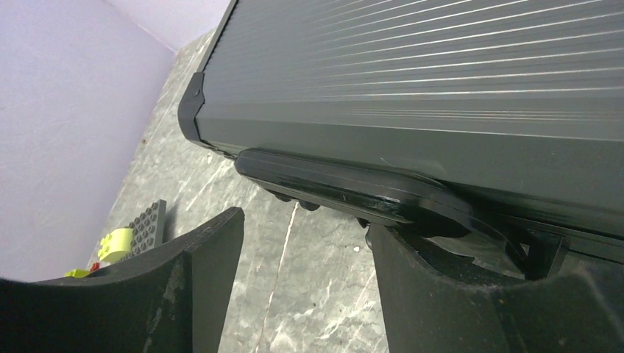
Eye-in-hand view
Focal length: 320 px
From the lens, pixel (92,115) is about 61.5 centimetres away.
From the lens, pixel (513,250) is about 10.3 centimetres away.
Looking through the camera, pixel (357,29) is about 13.3 centimetres away.
